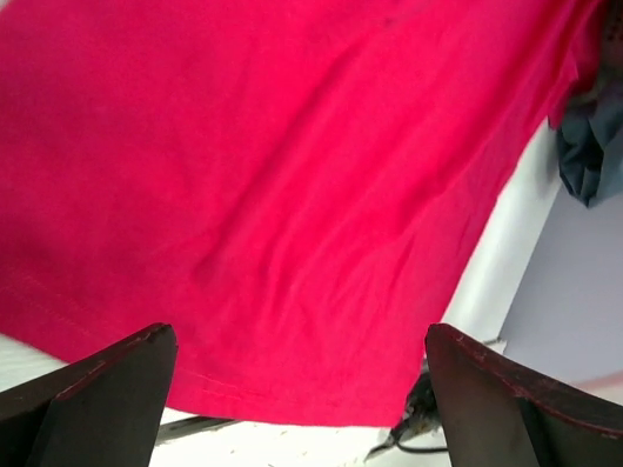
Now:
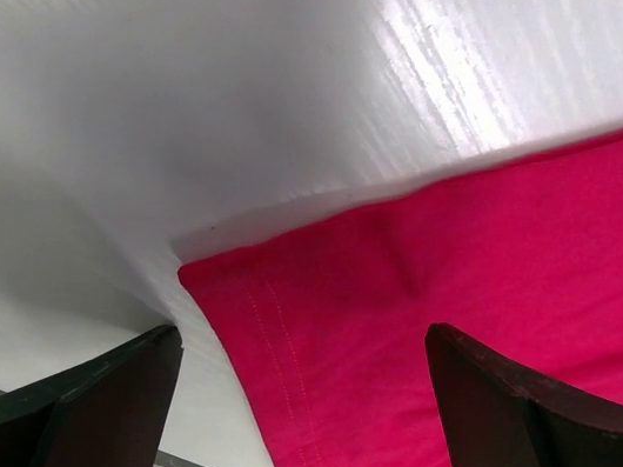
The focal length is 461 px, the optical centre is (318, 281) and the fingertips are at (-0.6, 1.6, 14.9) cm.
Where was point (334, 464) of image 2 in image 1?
[185, 355]
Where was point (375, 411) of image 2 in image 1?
[165, 283]
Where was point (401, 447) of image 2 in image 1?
[227, 300]
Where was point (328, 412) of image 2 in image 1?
[126, 314]
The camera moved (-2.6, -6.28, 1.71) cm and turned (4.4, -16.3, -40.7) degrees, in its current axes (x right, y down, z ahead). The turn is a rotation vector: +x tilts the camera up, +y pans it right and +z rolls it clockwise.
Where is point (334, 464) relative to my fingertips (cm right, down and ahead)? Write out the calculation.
In image 1: (185, 355)
Lens distortion: small
Corrected for the turn = (185, 355) rotated by (-4.4, 16.3, 40.7) degrees = (282, 327)
Parallax in y = 327 - 464 = -137 px
Pixels from centre = 327 - 281 = 46 px
Depth = (focal length * move down - pixels from centre * move ahead) / parallax = (461 * (-6.28) - 46 * 1.71) / (-137) = (-2895.08 - 78.66) / (-137) = -2973.74 / (-137) = 21.7 cm
Right of the camera = (x - centre x) * depth / focal length = (334 - 318) * 21.7 / 461 = 0.8 cm
Down from the camera = (y - centre y) * depth / focal length = (464 - 281) * 21.7 / 461 = 8.6 cm
Offset = (right, down, depth) - fingertips = (0.8, 8.6, 21.7) - (-0.6, 1.6, 14.9) = (1.4, 7.0, 6.8) cm
Would closing now pinch that exact spot? no
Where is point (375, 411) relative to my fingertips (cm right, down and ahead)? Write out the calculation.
In image 1: (165, 283)
Lens distortion: small
Corrected for the turn = (165, 283) rotated by (-4.4, 16.3, 40.7) degrees = (313, 263)
Parallax in y = 263 - 411 = -148 px
Pixels from centre = 263 - 281 = -18 px
Depth = (focal length * move down - pixels from centre * move ahead) / parallax = (461 * (-6.28) - (-18) * 1.71) / (-148) = (-2895.08 - (-30.78)) / (-148) = -2864.3 / (-148) = 19.4 cm
Right of the camera = (x - centre x) * depth / focal length = (375 - 318) * 19.4 / 461 = 2.4 cm
Down from the camera = (y - centre y) * depth / focal length = (411 - 281) * 19.4 / 461 = 5.5 cm
Offset = (right, down, depth) - fingertips = (2.4, 5.5, 19.4) - (-0.6, 1.6, 14.9) = (3.0, 3.9, 4.5) cm
Would closing now pinch that exact spot? no
